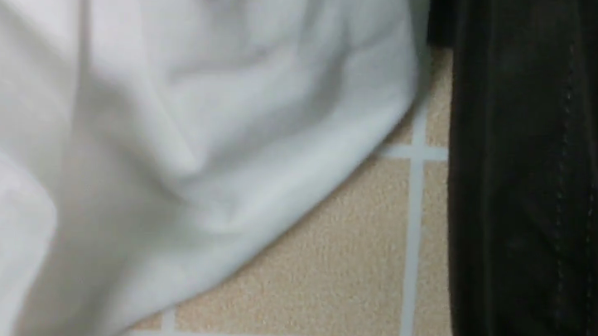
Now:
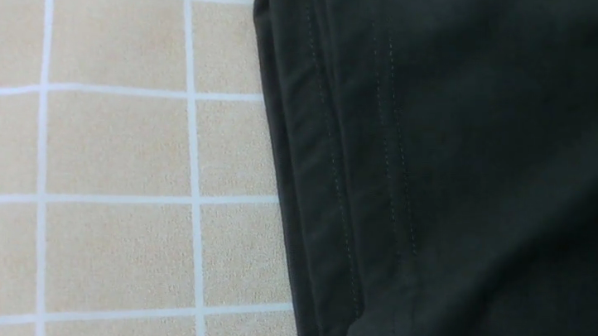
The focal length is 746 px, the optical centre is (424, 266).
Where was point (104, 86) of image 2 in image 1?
out of view
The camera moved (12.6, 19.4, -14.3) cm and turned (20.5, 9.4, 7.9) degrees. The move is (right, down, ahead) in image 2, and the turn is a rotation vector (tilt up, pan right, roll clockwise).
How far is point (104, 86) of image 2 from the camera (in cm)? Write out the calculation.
Same point in image 1: out of view, so can't triangulate
Estimated depth ≈ 26.5 cm
